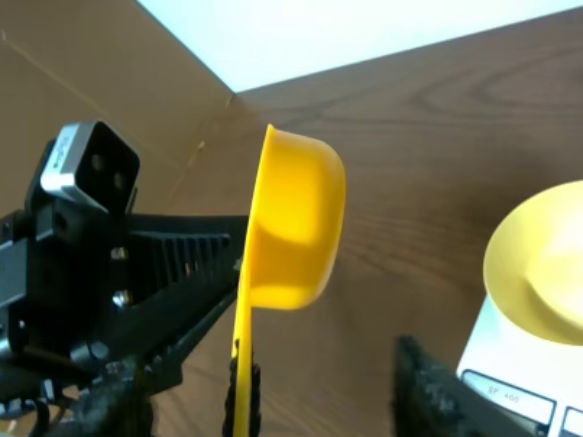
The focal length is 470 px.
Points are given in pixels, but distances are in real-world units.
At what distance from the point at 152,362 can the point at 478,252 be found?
13.79 inches

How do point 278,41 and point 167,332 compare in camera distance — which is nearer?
point 167,332

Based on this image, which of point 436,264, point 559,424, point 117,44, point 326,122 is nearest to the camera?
point 559,424

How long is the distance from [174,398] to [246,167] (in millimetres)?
403

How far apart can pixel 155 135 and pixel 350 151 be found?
46.1 cm

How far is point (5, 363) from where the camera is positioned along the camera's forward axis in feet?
0.53

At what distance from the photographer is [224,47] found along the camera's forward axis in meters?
0.91

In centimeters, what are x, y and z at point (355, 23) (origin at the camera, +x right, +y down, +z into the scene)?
(9.2, -28.7, 70.5)

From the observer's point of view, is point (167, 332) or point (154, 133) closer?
point (167, 332)

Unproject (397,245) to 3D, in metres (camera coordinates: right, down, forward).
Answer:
(0.114, 0.029, 0.521)

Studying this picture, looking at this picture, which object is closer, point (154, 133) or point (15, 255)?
point (15, 255)

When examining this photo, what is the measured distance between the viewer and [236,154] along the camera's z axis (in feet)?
2.90

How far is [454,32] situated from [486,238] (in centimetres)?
32.2

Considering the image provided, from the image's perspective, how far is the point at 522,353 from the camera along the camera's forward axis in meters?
0.36

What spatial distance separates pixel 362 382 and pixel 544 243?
0.21 m

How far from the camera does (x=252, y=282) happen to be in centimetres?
15.4

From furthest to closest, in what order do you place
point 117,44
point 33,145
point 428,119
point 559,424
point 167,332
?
1. point 117,44
2. point 33,145
3. point 428,119
4. point 559,424
5. point 167,332

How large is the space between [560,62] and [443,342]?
0.32 metres

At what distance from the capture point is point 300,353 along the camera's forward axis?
52.3 cm

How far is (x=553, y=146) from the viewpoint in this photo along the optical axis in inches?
18.26

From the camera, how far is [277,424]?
49.2 cm

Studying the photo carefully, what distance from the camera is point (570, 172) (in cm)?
43.8

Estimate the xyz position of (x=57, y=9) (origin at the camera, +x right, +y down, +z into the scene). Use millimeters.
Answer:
(-415, -371, 804)
